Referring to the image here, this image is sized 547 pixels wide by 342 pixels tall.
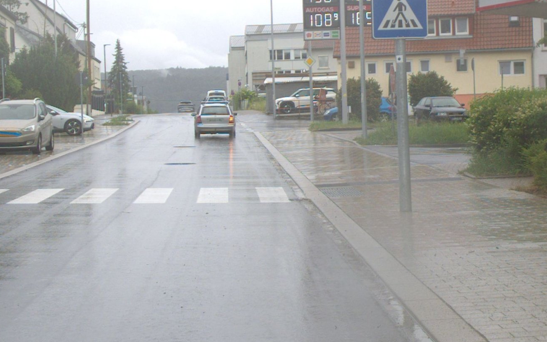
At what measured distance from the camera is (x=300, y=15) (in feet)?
63.8

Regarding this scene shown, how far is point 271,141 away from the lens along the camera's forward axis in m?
19.6

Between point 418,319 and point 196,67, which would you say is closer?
point 418,319

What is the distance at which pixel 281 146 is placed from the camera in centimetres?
1961

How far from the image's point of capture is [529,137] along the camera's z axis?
26.6 metres

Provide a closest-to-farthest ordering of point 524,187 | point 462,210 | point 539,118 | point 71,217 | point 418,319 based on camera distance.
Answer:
point 418,319 → point 462,210 → point 524,187 → point 539,118 → point 71,217

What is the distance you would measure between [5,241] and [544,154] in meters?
12.1

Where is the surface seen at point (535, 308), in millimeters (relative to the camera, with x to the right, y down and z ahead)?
(1916, 996, 10581)

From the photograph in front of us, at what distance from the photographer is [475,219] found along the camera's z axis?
1805 centimetres

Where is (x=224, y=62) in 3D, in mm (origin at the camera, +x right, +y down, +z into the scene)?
(-661, -1457, 19482)

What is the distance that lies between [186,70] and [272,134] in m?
1.46

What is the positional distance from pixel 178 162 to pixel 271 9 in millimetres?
2419

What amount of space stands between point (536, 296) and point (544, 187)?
1123 centimetres

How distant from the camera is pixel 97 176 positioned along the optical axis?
98.1ft

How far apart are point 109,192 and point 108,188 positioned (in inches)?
53.0

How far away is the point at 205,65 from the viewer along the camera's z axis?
1956 centimetres

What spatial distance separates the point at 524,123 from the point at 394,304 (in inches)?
637

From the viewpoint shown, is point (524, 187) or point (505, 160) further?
point (505, 160)

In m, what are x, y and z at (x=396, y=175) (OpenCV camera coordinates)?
(2.39, 0.08, 27.98)

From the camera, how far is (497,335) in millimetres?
9296

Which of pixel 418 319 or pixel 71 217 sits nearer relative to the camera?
pixel 418 319

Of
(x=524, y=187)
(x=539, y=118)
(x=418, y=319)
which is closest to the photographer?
(x=418, y=319)

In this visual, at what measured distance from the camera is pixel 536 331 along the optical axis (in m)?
9.51
